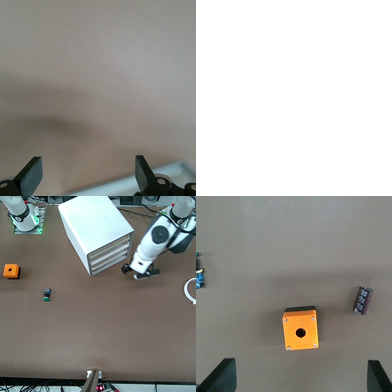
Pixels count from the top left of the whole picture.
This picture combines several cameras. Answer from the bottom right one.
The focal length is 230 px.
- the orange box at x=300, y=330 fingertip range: 13.3 inches
